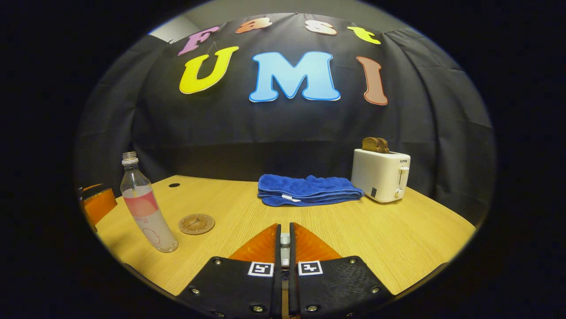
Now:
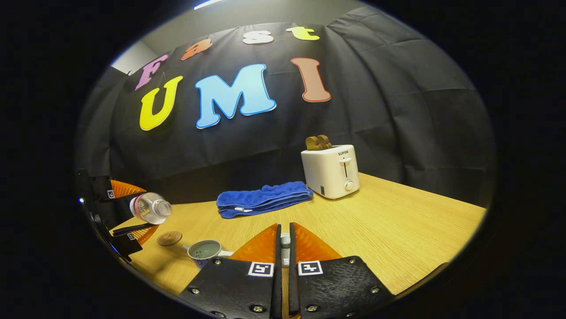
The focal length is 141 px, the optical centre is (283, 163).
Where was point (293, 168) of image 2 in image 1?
[340, 164]
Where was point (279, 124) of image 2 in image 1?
[337, 117]
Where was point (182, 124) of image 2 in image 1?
[231, 94]
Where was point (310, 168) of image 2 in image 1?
[363, 168]
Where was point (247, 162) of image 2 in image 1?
[298, 148]
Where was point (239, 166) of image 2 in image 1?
[288, 150]
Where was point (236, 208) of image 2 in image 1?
[283, 196]
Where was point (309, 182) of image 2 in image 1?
[355, 181]
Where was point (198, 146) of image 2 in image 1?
[246, 120]
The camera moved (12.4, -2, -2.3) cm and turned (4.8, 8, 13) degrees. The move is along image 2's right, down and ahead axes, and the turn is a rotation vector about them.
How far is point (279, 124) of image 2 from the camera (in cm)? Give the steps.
Same point in image 1: (337, 117)
Lens distortion: too large to triangulate
Estimated depth ≈ 60.1 cm
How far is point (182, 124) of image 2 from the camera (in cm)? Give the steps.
Same point in image 1: (231, 94)
Lens distortion: too large to triangulate
Estimated depth ≈ 53.5 cm
